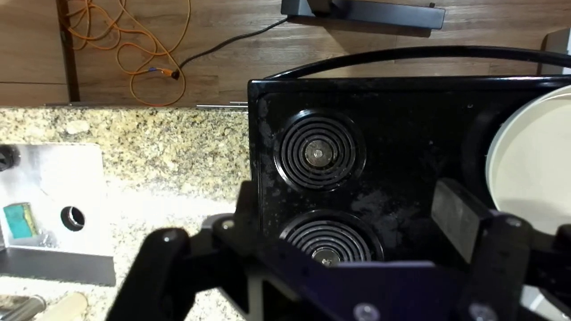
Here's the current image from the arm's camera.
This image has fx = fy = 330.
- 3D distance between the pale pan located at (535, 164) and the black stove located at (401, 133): 20.4cm.
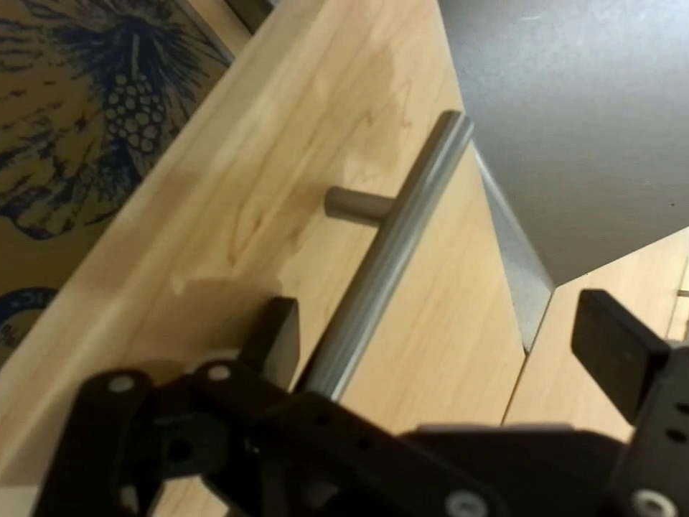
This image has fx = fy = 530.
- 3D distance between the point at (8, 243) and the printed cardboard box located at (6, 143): 3.7cm.
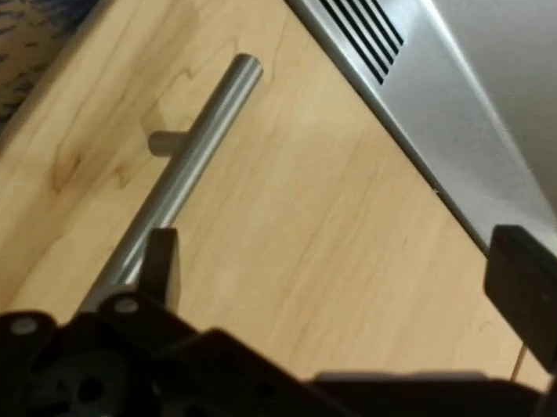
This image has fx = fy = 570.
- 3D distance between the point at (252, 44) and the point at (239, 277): 9.8cm.
